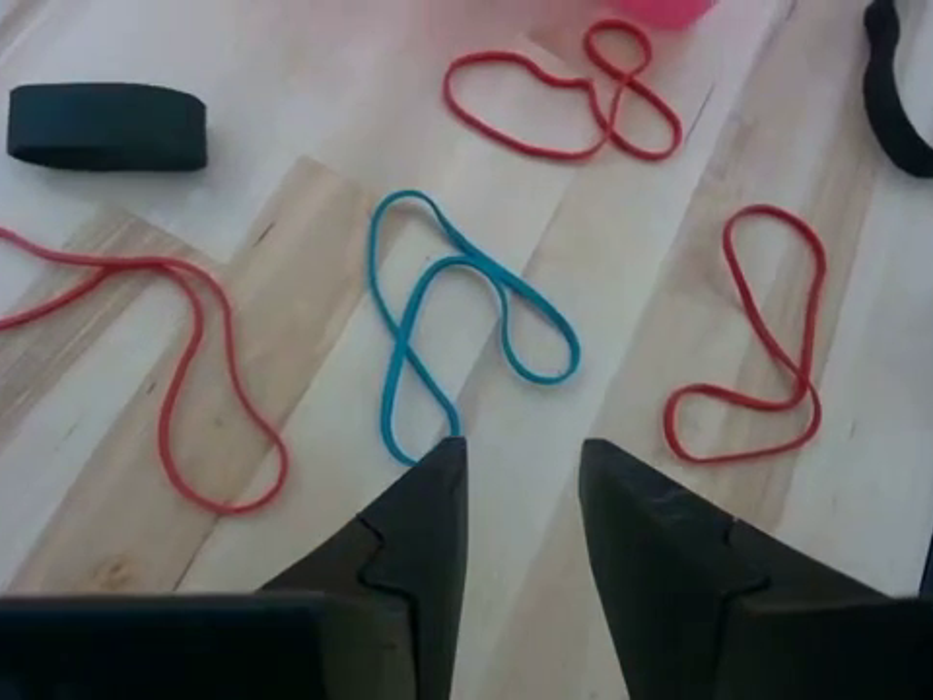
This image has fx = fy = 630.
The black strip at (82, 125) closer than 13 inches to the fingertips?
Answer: yes
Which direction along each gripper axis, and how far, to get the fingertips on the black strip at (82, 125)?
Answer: 4.9 inches to the left, 2.2 inches up, 4.0 inches forward
